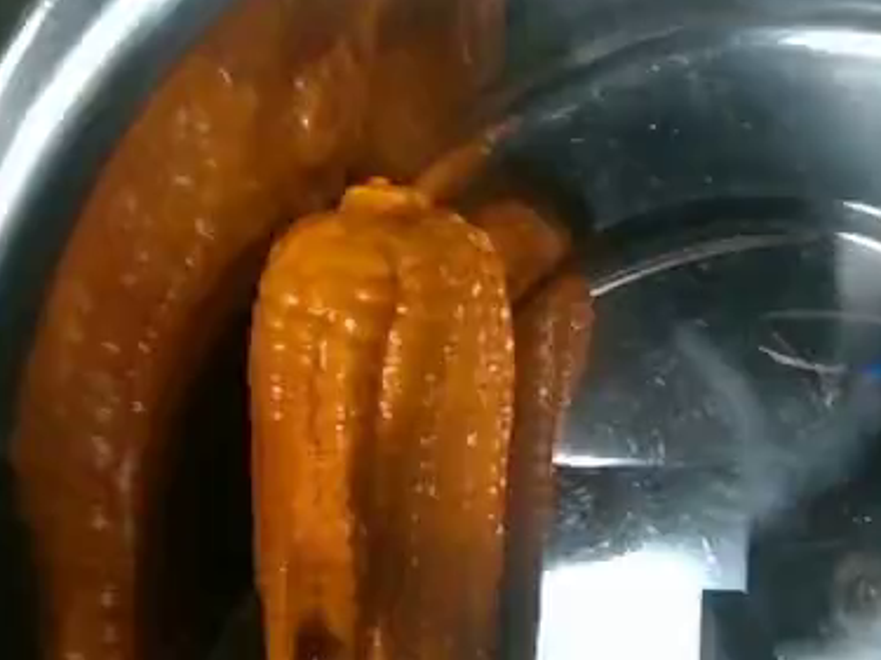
The orange corn cob at 384,325 lies roughly 2.4 inches from the fingertips.
